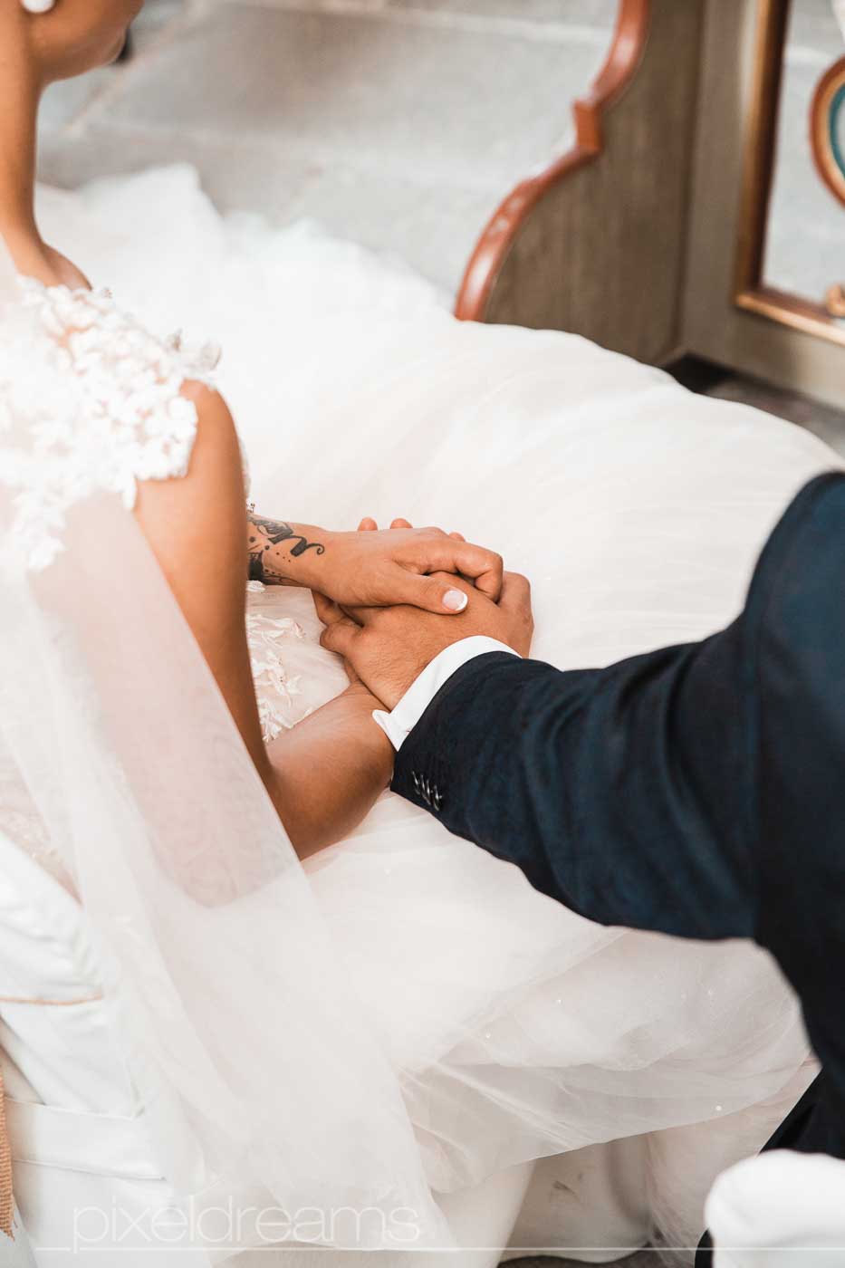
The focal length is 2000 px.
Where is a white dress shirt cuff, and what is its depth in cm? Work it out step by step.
Position in the image: (433, 685)
Edges: (383, 731), (484, 637)
Apparent size = sqrt((484 - 383)**2 + (731 - 637)**2) = 138 px
Actual size ~ 9.2 cm
Distance = focal length * actual size / apparent size = 2000 * 9.2 / 138 = 133.3 cm
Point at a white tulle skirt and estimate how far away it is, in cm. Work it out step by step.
Position in the image: (605, 595)
Edges: (347, 244), (681, 1234)
Apparent size = sqrt((681 - 347)**2 + (1234 - 244)**2) = 1045 px
Actual size ~ 77.2 cm
Distance = focal length * actual size / apparent size = 2000 * 77.2 / 1045 = 147.8 cm
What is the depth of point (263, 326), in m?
1.875
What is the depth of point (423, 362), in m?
1.729
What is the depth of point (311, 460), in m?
1.664
